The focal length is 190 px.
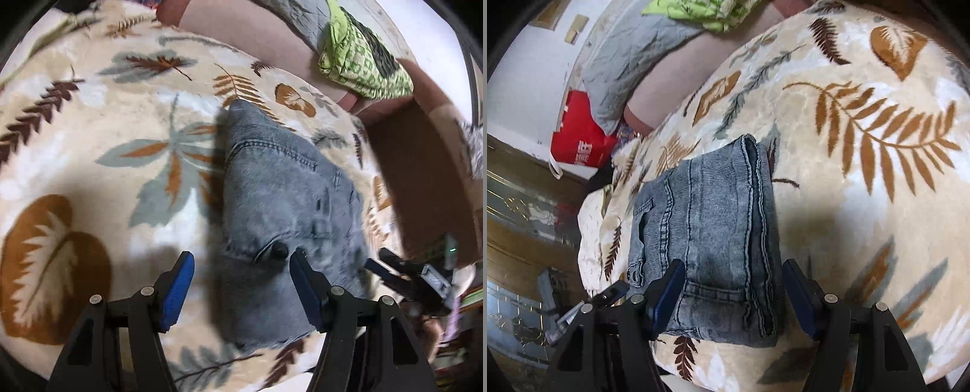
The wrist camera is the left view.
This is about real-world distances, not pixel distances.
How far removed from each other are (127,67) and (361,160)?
60.3cm

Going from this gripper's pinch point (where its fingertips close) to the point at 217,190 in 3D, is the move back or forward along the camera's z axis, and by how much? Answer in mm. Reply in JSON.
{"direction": "forward", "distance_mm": 51}

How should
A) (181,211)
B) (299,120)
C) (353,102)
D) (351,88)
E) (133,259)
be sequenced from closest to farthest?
(133,259) → (181,211) → (299,120) → (351,88) → (353,102)

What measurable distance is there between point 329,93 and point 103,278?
77.7 cm

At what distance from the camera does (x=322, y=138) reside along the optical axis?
35.2 cm

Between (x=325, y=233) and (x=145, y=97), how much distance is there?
0.247m

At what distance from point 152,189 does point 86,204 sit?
0.199 ft

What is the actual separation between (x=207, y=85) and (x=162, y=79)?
0.072m

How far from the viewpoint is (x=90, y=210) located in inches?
4.37

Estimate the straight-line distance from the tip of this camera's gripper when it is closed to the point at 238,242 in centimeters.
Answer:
1.0

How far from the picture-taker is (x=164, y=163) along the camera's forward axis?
0.531 ft

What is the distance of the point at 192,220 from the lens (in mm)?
156

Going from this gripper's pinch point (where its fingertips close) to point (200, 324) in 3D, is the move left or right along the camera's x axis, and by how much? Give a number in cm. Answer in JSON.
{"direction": "left", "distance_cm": 3.2}

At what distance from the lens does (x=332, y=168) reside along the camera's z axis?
210 millimetres

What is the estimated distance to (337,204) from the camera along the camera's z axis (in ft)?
0.632

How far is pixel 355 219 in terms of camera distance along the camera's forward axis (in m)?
0.232

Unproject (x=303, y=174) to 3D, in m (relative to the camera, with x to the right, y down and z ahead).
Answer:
(0.060, -0.032, 0.171)

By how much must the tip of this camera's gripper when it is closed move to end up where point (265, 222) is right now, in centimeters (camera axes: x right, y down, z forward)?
(1.9, -2.3, 0.6)

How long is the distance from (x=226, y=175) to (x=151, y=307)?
123 millimetres

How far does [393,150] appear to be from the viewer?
0.554m

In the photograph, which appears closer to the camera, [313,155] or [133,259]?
[133,259]

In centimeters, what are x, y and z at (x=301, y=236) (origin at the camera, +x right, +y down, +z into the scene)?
(5.1, 2.4, 14.7)

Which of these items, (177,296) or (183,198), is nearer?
(177,296)

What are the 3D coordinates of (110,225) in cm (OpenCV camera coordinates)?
(-9.9, 1.4, 11.7)

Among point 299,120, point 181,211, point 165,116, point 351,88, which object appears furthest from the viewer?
point 351,88

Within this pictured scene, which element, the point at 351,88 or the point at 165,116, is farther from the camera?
the point at 351,88

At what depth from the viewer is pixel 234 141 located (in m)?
0.168
